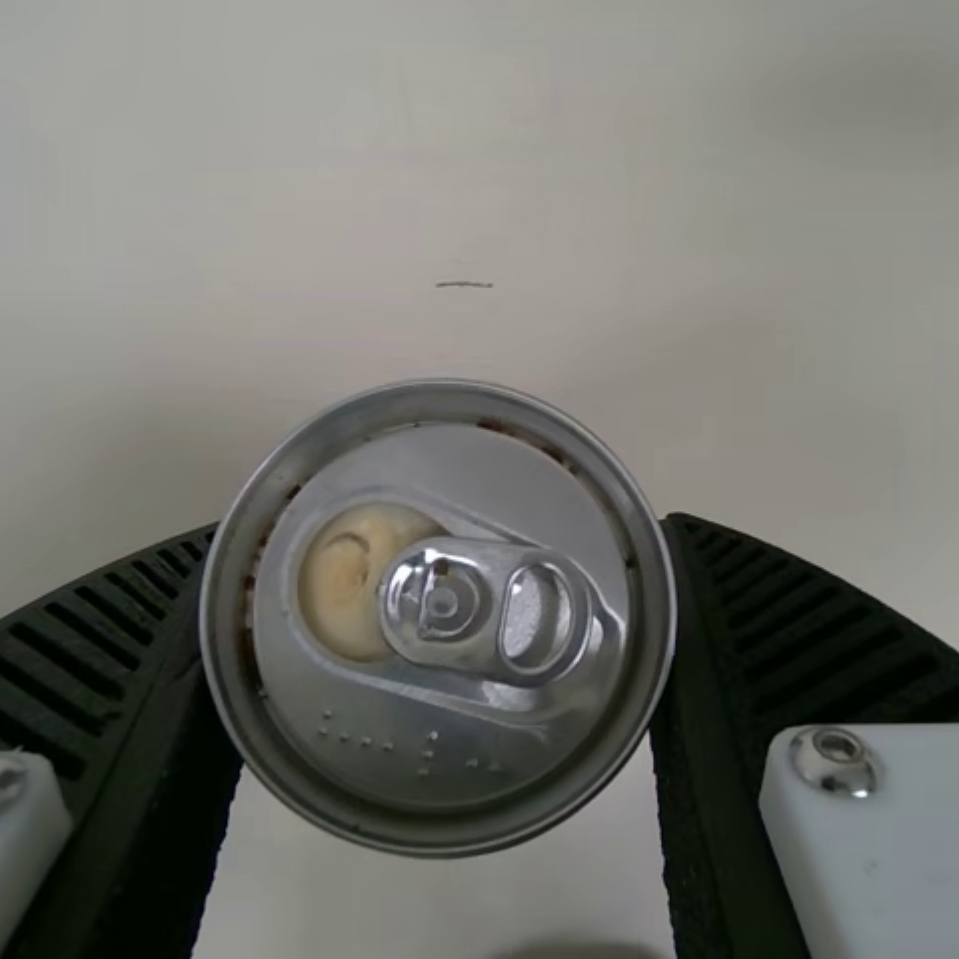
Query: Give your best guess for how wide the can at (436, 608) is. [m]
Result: 0.06 meters
